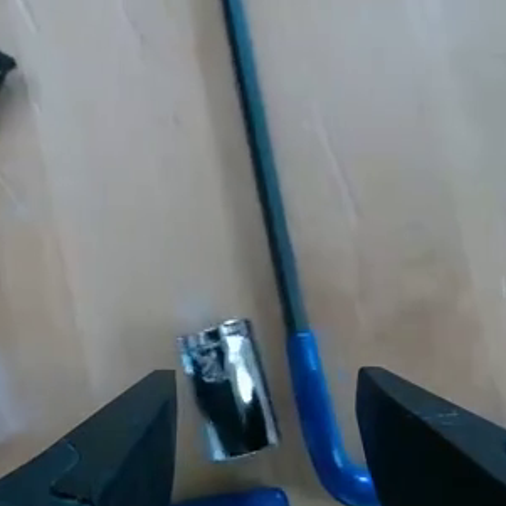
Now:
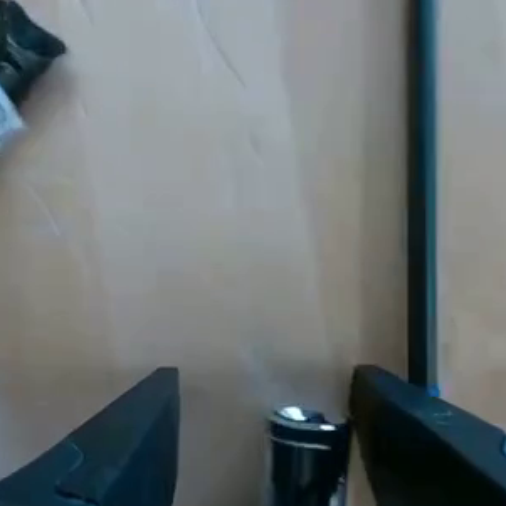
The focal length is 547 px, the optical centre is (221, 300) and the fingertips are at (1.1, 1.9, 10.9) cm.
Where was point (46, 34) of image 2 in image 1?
out of view
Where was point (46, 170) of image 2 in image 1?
[12, 161]
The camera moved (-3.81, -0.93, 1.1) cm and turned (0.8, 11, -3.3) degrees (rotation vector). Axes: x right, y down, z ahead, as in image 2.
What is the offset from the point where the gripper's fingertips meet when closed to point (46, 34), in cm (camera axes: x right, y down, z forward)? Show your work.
In image 1: out of view, so can't triangulate
Estimated depth ≈ 10.4 cm
Right of the camera = (x - centre x) * depth / focal length = (46 - 221) * 10.4 / 547 = -3.3 cm
Down from the camera = (y - centre y) * depth / focal length = (34 - 300) * 10.4 / 547 = -5.1 cm
Offset = (right, down, depth) - fingertips = (-3.3, -5.1, 10.4) - (1.1, 1.9, 10.9) = (-4.4, -7.0, -0.5) cm
Would the fingertips close on that exact spot? no
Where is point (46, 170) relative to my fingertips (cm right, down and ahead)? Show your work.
In image 1: (12, 161)
Lens distortion: small
Corrected for the turn = (12, 161) rotated by (-0.8, -11, 3.3) degrees = (-109, 140)
Shift in x = -109 - 46 = -155 px
Pixels from centre = -109 - 221 = -330 px
Depth = (focal length * move right - pixels from centre * move ahead) / shift = (547 * (-3.81) - (-330) * 1.1) / (-155) = (-2084.07 - (-363)) / (-155) = -1721.07 / (-155) = 11.1 cm
Right of the camera = (x - centre x) * depth / focal length = (46 - 221) * 11.1 / 547 = -3.6 cm
Down from the camera = (y - centre y) * depth / focal length = (170 - 300) * 11.1 / 547 = -2.6 cm
Offset = (right, down, depth) - fingertips = (-3.6, -2.6, 11.1) - (1.1, 1.9, 10.9) = (-4.7, -4.5, 0.2) cm
Would the fingertips close on that exact spot? no
